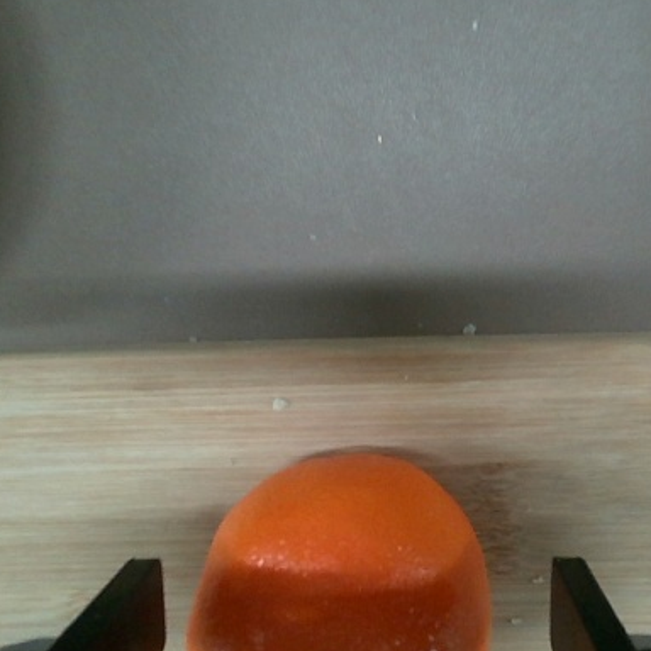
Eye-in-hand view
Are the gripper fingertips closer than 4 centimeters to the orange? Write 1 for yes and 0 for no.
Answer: 1
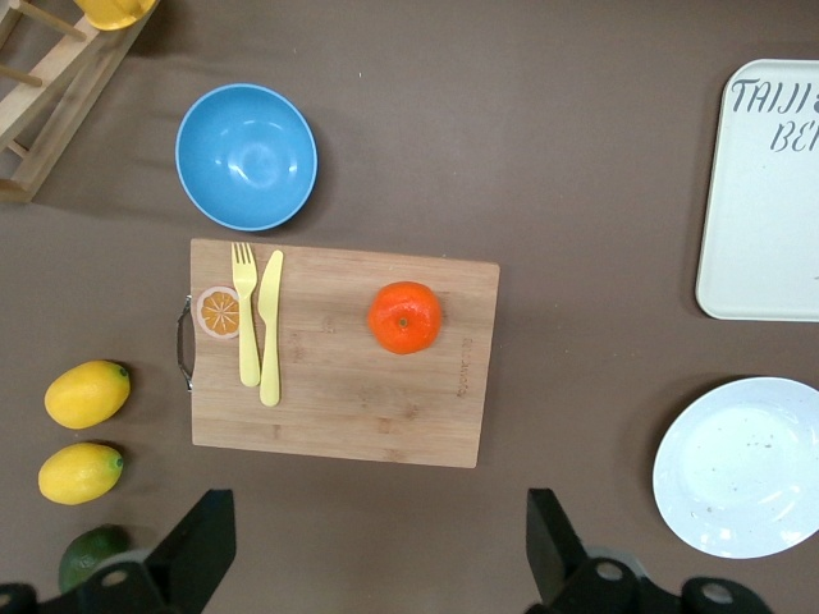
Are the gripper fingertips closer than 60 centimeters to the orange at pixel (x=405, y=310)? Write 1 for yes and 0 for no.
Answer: 1
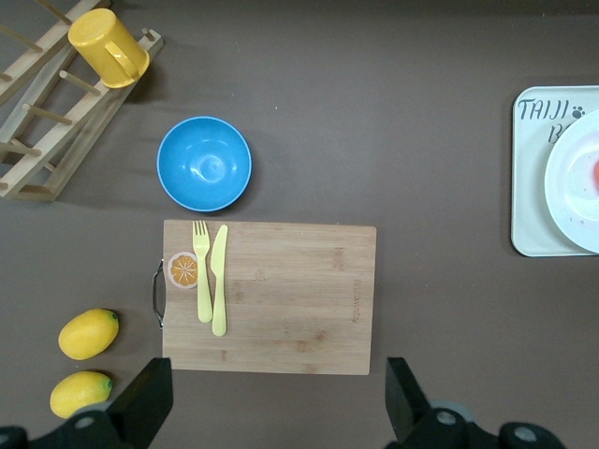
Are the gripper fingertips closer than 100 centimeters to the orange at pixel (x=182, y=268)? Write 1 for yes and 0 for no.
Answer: 1
